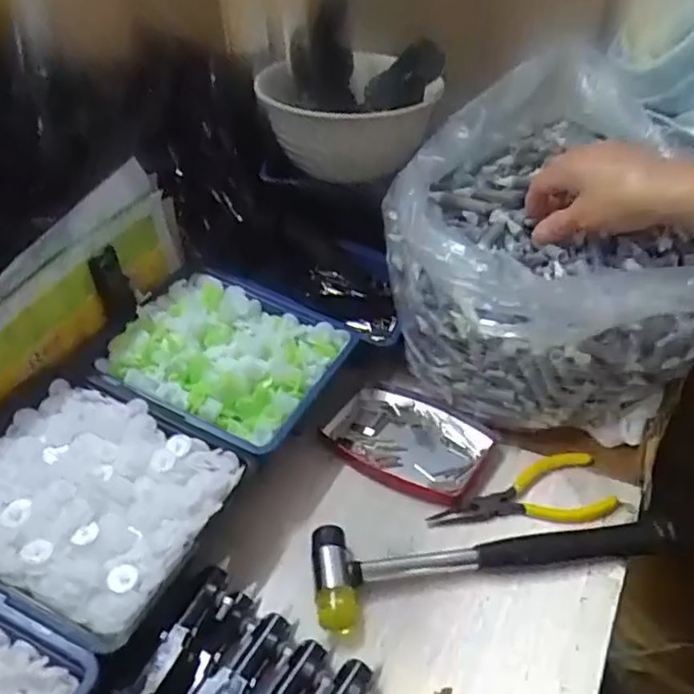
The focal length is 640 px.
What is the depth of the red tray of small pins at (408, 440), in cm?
48.5
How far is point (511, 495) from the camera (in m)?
0.441
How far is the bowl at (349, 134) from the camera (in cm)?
57.0
